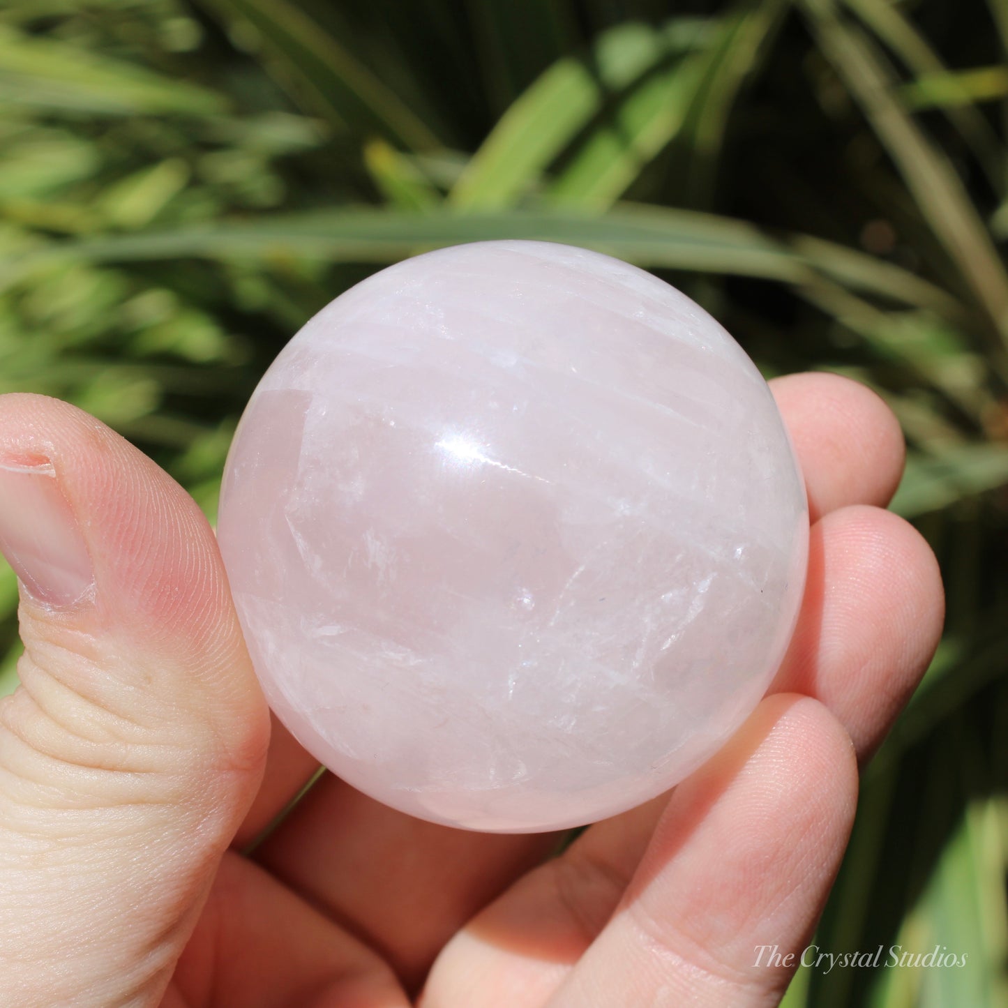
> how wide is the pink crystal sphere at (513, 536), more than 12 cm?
no
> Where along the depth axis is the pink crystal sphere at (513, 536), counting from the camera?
13.3 cm
